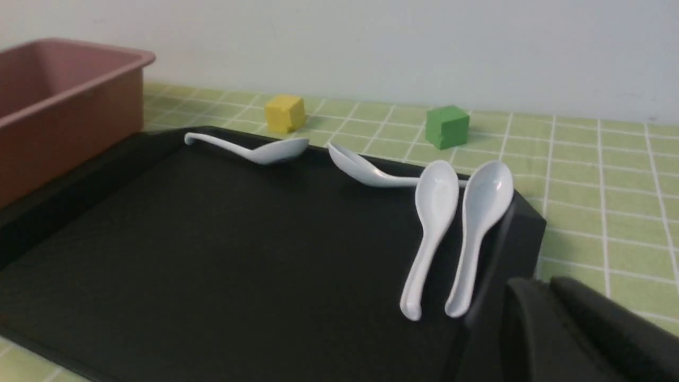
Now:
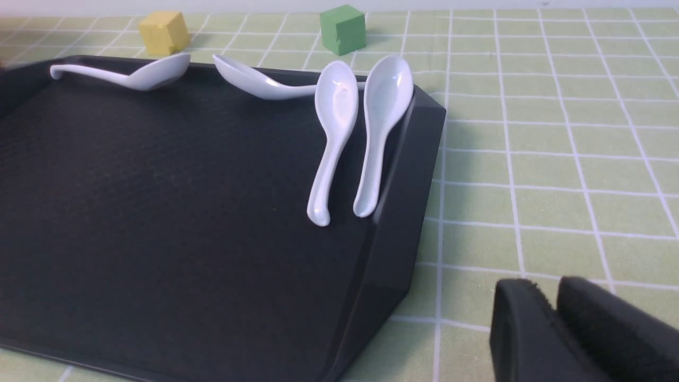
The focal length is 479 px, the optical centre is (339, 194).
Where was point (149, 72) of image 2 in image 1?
[271, 150]
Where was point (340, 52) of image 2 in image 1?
[442, 146]
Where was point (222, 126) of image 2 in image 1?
[327, 206]
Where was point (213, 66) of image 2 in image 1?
[326, 150]
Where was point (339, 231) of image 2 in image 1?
[430, 328]
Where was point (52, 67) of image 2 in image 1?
[187, 134]
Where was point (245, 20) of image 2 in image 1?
[355, 107]
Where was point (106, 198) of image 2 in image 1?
[222, 261]
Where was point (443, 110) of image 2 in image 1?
[543, 221]
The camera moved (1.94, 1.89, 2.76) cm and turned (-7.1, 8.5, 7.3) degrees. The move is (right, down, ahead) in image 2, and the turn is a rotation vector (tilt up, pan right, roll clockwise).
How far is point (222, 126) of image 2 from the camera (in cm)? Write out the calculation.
Same point in image 1: (327, 206)
Lens distortion: small
Corrected for the turn = (327, 206) rotated by (7.1, -8.5, -7.3) degrees = (253, 152)
Disparity in x = 253 − 222 = 31 px
Pixels from centre = 253 − 339 = -86 px
Depth = (focal length × move right − pixels from centre × move ahead) ÷ disparity = (479 × 1.94 − (-86) × 2.76) ÷ 31 = (929.26 − (-237.36)) ÷ 31 = 1166.62 ÷ 31 = 37.6 cm
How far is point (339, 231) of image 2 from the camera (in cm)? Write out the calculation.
Same point in image 1: (430, 328)
Lens distortion: small
Corrected for the turn = (430, 328) rotated by (7.1, -8.5, -7.3) degrees = (368, 256)
Disparity in x = 368 − 339 = 29 px
Pixels from centre = 368 − 339 = 29 px
Depth = (focal length × move right − pixels from centre × move ahead) ÷ disparity = (479 × 1.94 − 29 × 2.76) ÷ 29 = (929.26 − 80.04) ÷ 29 = 849.22 ÷ 29 = 29.3 cm
